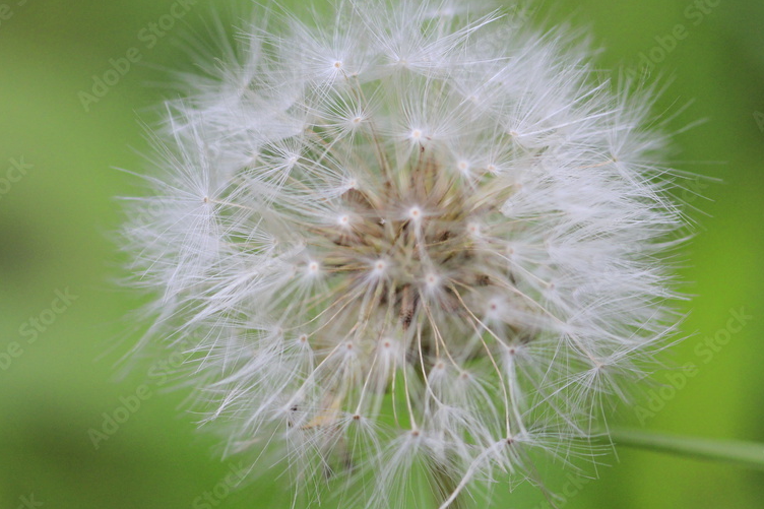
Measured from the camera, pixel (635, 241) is 0.080 metres away.
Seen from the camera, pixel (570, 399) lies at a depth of 0.075 metres.
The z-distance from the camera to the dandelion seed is 0.074 metres.
